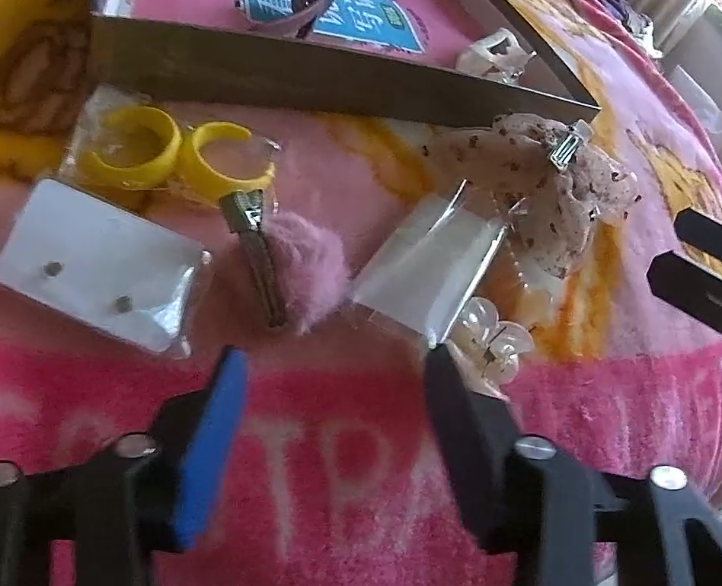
Locate a pink pom-pom clip and estimate the distance from the camera (centimeters).
(x=307, y=263), 14.5 centimeters

Where in the image do you see a shallow brown box, and how far from the camera (in centimeters)?
(x=303, y=77), 18.8 centimeters

I want to know how far the spot at pixel (x=483, y=482) is from the white earring card at (x=97, y=267). I need it in centimeters.
12.4 centimeters

How far off is the spot at pixel (x=308, y=501) from whoever took this picture (centimeters)?
14.4 centimeters

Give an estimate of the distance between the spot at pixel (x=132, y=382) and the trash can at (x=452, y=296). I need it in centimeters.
Trash can not visible

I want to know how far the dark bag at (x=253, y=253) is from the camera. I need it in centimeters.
Dark bag not visible

